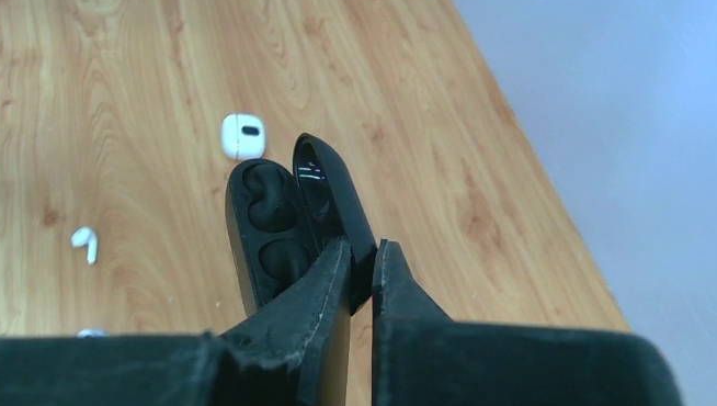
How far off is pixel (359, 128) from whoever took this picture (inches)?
Approximately 22.9 in.
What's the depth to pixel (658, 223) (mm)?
Approximately 524 mm.
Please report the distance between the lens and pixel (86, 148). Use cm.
Looks like 45.8 cm.
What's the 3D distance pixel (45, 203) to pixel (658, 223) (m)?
Estimated: 0.629 m.
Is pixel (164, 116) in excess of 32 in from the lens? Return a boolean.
False
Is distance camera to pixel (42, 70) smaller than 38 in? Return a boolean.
True
